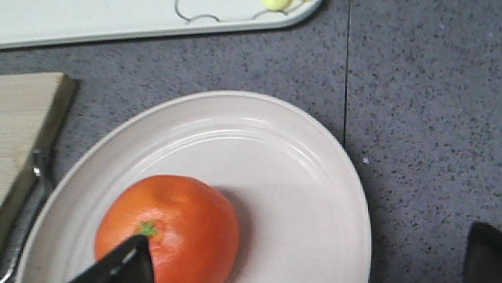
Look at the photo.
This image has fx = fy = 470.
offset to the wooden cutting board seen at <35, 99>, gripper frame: 20.4 cm left / 2.9 cm down / 24.0 cm forward
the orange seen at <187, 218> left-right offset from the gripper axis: 6.1 cm left
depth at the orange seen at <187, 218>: 23.0 cm
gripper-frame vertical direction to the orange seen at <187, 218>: down
